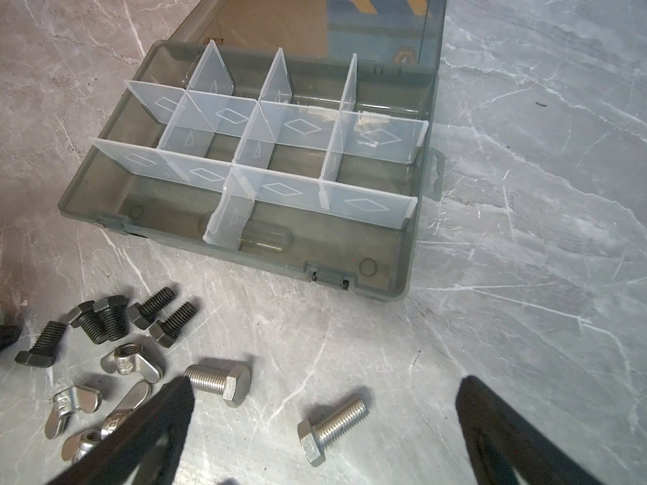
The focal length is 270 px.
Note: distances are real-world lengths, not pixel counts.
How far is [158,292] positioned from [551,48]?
1.530 feet

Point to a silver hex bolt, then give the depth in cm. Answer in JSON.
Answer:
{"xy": [333, 429], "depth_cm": 19.3}

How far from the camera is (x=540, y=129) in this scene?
26.4 cm

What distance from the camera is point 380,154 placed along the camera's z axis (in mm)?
262

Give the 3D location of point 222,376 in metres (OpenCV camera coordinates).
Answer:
(-0.077, 0.094, 0.209)

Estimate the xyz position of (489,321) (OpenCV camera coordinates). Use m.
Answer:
(0.132, 0.059, 0.217)

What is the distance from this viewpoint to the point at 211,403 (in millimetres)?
220

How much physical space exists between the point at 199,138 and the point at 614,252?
1.261 ft

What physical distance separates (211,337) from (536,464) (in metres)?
0.227

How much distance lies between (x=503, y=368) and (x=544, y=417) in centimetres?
3.6

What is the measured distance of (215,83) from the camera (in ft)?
0.925

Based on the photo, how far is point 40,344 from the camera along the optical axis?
23.5 centimetres

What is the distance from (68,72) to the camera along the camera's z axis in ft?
1.191

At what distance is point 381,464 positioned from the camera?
0.645 ft

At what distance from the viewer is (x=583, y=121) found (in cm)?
26.2

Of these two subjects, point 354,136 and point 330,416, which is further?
point 354,136
